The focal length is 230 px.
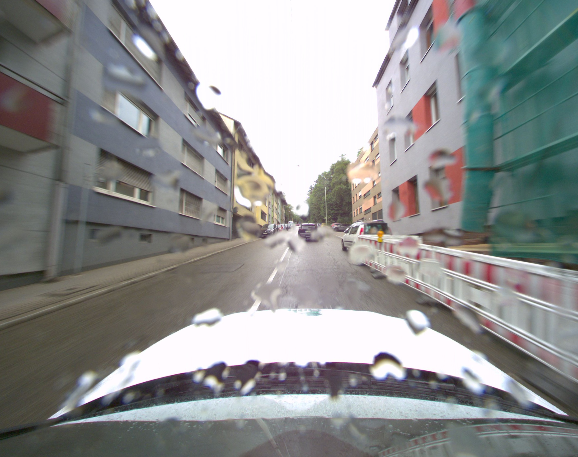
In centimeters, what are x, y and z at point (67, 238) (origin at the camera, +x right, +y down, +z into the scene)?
(-626, 27, 685)

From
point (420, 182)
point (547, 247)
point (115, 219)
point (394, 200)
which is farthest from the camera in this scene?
point (394, 200)

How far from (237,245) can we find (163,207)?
6.62 m

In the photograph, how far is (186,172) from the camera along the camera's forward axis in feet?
44.3

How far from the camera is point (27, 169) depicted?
572cm

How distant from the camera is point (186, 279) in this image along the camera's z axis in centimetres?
676

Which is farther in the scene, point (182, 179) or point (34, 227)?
point (182, 179)

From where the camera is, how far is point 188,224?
13.8 m

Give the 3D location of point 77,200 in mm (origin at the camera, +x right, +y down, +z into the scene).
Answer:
(-6186, -815, 7062)

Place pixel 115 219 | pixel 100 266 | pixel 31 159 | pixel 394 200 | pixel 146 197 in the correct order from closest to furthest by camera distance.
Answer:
pixel 31 159 → pixel 100 266 → pixel 115 219 → pixel 146 197 → pixel 394 200

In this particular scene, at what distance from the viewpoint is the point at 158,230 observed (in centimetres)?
1089

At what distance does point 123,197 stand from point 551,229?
1283 centimetres

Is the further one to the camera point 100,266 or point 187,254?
point 187,254

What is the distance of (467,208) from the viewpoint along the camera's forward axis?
5305 millimetres

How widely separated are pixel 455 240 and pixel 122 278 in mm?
10647

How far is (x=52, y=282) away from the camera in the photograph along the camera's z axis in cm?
620

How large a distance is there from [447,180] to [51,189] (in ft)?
39.7

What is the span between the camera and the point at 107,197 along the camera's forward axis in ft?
26.5

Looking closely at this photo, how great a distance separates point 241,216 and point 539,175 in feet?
78.7

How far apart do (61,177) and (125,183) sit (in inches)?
112

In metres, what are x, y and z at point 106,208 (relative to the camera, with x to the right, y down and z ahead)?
(-6.12, -0.67, 8.06)

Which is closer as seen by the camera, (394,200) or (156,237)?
(156,237)

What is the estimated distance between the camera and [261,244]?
1821cm
